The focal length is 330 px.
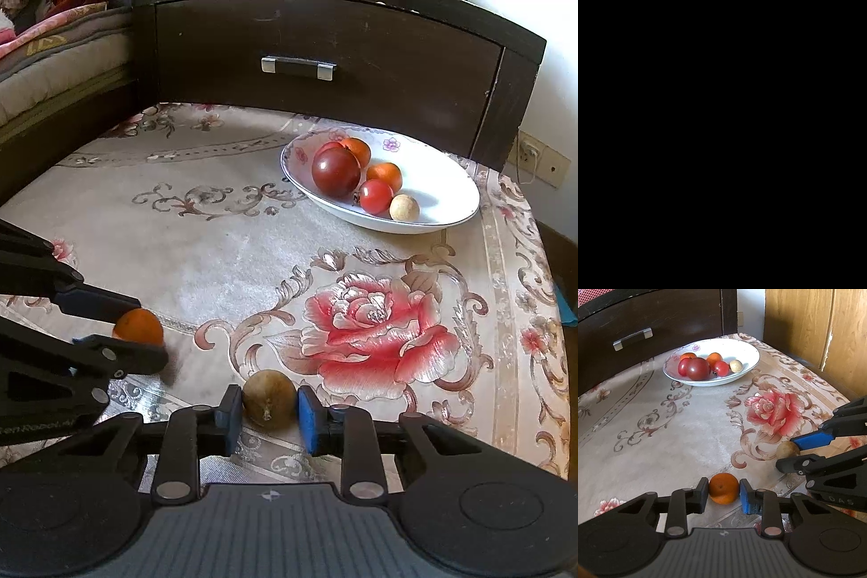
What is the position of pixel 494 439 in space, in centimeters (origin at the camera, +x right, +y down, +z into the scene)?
(12.0, 8.4, 14.8)

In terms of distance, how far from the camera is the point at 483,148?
32.6 cm

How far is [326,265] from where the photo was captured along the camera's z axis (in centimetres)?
23.6

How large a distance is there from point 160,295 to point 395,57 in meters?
0.355

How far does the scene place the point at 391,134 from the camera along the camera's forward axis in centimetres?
33.0

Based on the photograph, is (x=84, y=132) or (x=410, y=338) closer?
(x=410, y=338)

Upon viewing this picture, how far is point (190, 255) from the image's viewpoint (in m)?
0.239

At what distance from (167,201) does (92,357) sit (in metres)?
0.206

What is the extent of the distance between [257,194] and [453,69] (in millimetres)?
273

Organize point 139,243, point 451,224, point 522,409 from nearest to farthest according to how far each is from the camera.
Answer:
point 522,409, point 451,224, point 139,243

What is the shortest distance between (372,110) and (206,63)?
236mm

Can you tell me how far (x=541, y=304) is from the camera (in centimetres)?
21.8

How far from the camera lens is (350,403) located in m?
0.167

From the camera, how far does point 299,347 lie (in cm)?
19.0

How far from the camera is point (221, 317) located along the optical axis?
20.2 cm

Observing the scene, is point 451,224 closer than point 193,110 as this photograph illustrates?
Yes

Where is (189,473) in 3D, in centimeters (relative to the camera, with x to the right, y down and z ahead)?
(-2.1, 3.9, 5.9)

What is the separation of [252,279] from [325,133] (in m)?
0.198

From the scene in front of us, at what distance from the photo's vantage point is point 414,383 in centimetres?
17.5

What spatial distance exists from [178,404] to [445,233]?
0.829 ft

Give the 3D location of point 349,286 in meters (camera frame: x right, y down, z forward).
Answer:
(0.041, -0.002, 0.223)

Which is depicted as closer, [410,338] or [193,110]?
[410,338]

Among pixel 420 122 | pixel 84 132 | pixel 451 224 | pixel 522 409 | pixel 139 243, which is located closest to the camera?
pixel 522 409
